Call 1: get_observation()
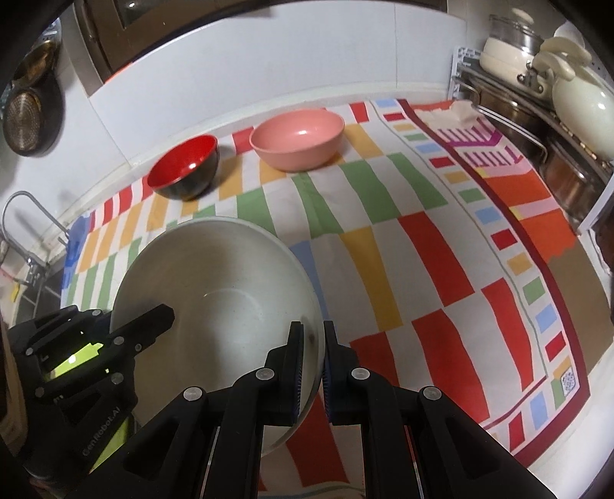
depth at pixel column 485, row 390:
14 cm
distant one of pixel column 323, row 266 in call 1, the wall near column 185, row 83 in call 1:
The wall near column 185, row 83 in call 1
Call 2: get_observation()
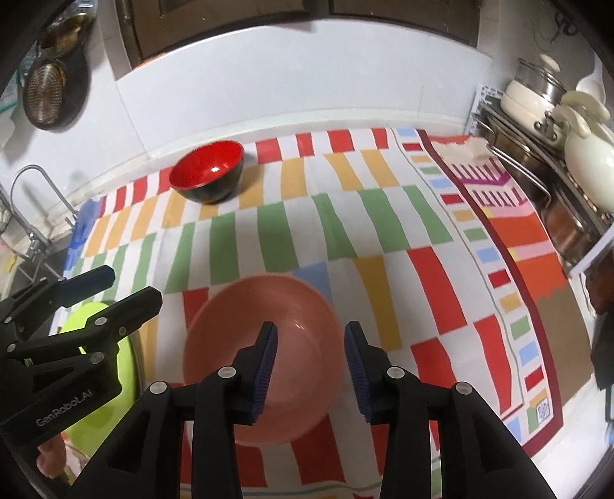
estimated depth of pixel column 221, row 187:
29 cm
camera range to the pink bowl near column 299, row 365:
19 cm
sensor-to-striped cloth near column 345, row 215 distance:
30 cm
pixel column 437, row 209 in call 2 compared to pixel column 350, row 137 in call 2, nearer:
Pixel column 437, row 209 in call 2
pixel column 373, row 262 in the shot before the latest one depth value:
22 cm
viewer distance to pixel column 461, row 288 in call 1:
19 cm
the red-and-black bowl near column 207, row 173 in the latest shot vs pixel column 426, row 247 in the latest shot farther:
The red-and-black bowl near column 207, row 173 in the latest shot
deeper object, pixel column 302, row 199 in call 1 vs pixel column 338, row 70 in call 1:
Pixel column 338, row 70 in call 1
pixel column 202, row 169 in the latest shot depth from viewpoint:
33 cm
